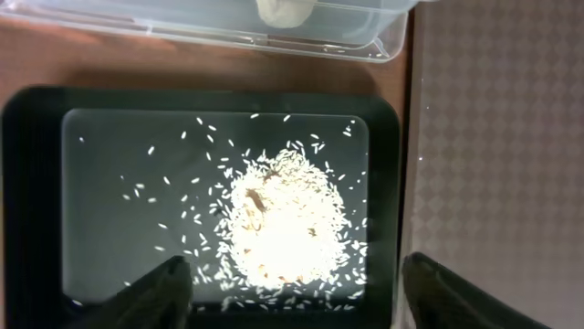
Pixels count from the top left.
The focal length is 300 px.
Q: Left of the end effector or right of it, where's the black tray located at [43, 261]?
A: Left
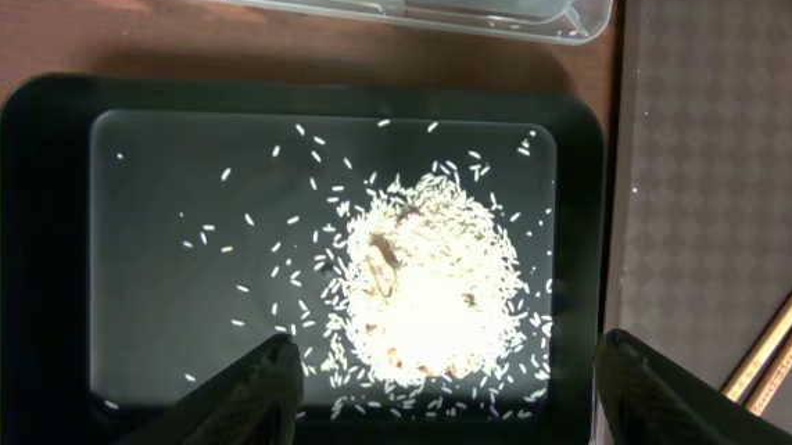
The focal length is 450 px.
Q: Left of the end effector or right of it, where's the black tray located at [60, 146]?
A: Left
